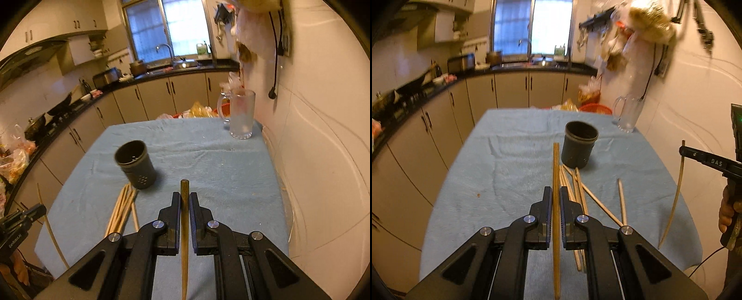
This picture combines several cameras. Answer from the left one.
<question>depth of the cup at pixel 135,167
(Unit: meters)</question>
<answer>0.297 meters.</answer>
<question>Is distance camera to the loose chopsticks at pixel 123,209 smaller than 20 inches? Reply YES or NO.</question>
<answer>YES.</answer>
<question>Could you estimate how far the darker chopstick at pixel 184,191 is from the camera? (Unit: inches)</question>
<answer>4.6 inches.</answer>
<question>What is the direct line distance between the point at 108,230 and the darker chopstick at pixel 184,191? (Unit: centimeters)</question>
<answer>26.8 centimeters.</answer>
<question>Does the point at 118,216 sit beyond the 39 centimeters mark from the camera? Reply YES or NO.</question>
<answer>NO.</answer>
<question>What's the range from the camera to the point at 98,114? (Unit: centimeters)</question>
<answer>125.2 centimeters.</answer>
